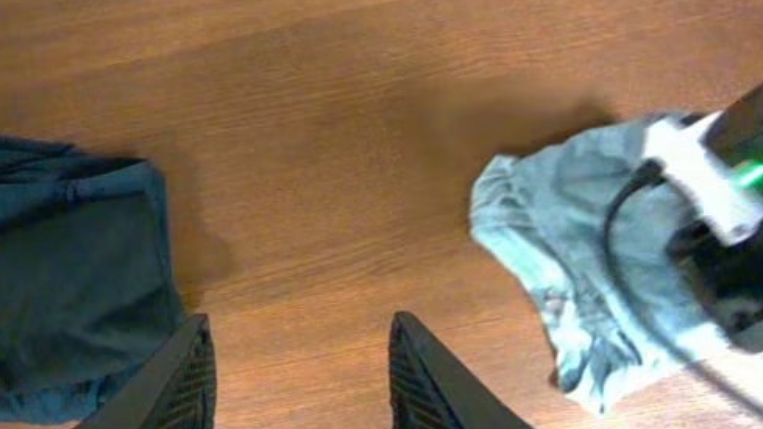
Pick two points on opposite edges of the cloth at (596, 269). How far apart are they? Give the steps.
Physical span ~ 23.1 cm
Edges: (555, 145), (637, 389)
Apparent span = sqrt((637 - 555)**2 + (389 - 145)**2) = 257 px
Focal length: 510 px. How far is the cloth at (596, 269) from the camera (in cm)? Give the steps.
Distance = focal length * physical span / apparent span = 510 * 23.1 / 257 = 45.8 cm
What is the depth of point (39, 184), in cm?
47.6
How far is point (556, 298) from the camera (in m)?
0.468
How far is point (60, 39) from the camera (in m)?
0.556
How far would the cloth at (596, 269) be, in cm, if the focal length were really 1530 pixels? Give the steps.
Distance = focal length * physical span / apparent span = 1530 * 23.1 / 257 = 137.5 cm
